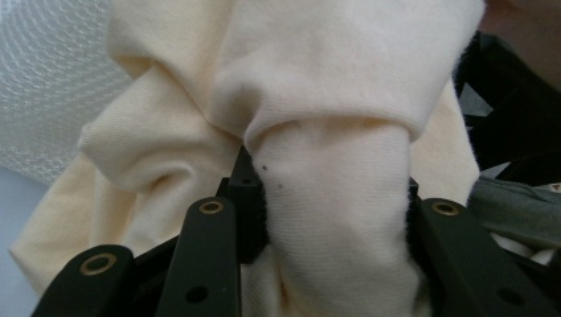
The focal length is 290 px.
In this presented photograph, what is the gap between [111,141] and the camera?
0.096 metres

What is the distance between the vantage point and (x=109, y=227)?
12.8 centimetres

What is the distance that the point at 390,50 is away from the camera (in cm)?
7.5

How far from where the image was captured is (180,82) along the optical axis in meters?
0.100

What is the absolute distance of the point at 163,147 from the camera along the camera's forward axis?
0.331 feet

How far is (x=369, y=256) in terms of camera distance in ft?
0.229

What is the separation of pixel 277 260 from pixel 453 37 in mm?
82

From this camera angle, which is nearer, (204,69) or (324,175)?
(324,175)

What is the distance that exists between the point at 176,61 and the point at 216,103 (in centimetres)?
2.1

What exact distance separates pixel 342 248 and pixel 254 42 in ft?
0.214

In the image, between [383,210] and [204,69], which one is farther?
[204,69]

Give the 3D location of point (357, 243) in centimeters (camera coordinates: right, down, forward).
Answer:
(1.9, 2.1, 7.0)

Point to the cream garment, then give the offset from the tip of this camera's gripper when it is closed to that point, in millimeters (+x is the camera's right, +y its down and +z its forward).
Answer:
(331, 99), offset (3, -17, -39)

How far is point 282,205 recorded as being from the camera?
8.0 centimetres

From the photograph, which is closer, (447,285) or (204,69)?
(447,285)

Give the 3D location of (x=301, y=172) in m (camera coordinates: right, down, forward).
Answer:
(0.005, 0.004, 0.077)

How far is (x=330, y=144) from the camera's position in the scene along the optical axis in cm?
7.5
